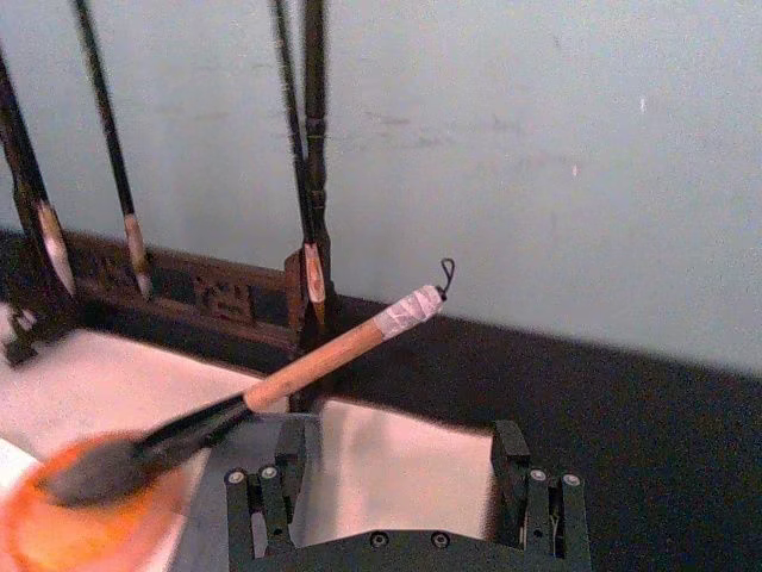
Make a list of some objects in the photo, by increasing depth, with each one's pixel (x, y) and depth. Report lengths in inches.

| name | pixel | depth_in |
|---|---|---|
| orange bowl | [37, 534] | 9.8 |
| dark wooden brush rack | [242, 302] | 13.2 |

